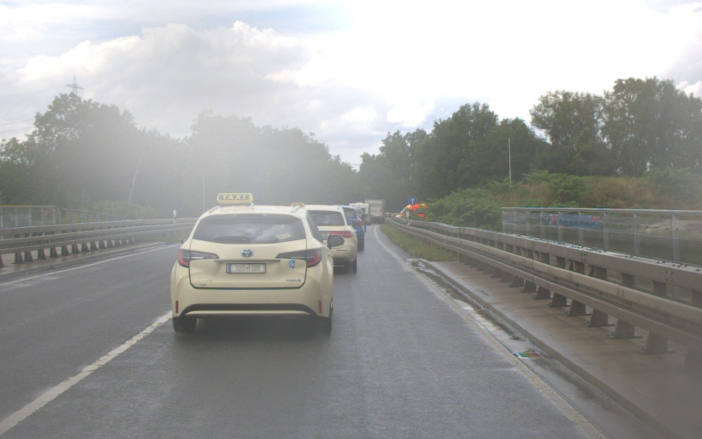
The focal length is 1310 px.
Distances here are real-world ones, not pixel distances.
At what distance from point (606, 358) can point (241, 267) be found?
12.8 ft

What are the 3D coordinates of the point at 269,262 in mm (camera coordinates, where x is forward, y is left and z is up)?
(13477, 838, -448)

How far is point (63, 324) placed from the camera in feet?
51.6

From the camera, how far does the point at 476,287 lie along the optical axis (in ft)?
71.1

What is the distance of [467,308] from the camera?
18.5m

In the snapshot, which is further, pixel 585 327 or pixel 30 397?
pixel 585 327

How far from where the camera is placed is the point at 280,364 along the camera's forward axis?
12019 millimetres

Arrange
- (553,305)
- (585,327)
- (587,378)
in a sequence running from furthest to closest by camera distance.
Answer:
(553,305) > (585,327) > (587,378)

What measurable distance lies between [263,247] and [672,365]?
4414mm

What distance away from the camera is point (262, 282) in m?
13.5

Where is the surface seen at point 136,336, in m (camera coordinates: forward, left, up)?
(14.51, 2.38, -1.29)

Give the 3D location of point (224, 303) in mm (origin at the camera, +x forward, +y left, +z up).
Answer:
(13428, 1298, -858)

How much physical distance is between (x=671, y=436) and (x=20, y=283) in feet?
56.3

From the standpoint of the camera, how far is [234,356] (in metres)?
12.9

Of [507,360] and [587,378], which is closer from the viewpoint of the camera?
[587,378]

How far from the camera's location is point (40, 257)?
3068 cm

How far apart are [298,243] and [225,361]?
1428 mm

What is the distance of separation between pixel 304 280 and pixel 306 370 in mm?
2064

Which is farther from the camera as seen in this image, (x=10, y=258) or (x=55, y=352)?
(x=10, y=258)

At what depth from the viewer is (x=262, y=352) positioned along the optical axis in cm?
1339

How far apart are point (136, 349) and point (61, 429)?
4.54 metres

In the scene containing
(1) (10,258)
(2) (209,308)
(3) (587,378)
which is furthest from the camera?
(1) (10,258)

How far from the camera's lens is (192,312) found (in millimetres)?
13702
